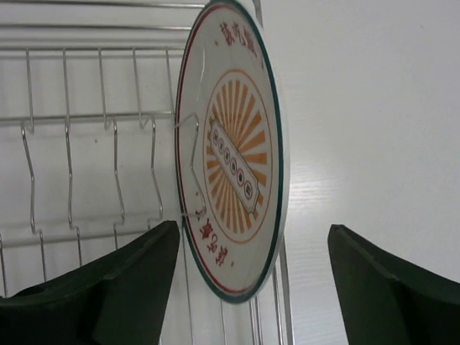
Question: How much do the fingers need to go left or right to get in line with the rack at <81, 66>?
Options: right 7in | left 7in
Answer: left 7in

Question: Quick check: fingertips to the rack at <81, 66>, along the approach axis, how far?
Options: 4in | 9in
Answer: 9in

